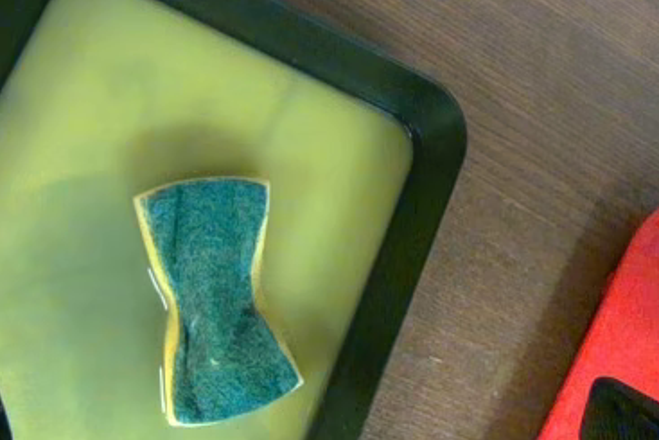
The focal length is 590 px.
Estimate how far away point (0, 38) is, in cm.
22.0
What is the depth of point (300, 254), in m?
0.258
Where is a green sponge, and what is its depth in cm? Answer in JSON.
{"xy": [228, 361], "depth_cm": 22.0}
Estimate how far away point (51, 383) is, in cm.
23.0
